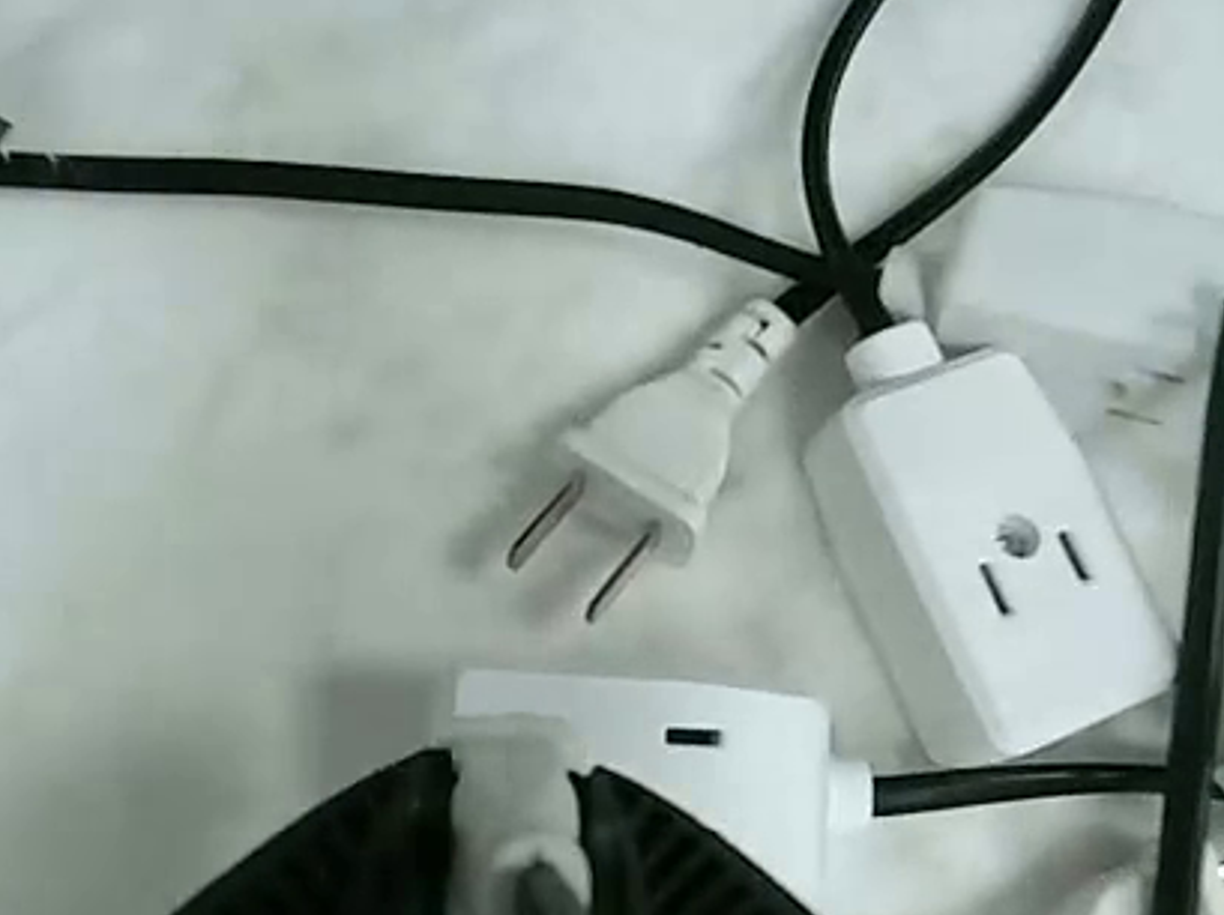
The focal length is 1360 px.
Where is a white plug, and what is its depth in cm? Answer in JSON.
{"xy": [1004, 602], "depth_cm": 16.7}
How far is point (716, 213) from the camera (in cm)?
21.2
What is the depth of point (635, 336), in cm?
20.6
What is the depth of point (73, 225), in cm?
20.7
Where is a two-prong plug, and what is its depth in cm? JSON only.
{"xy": [650, 458], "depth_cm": 18.6}
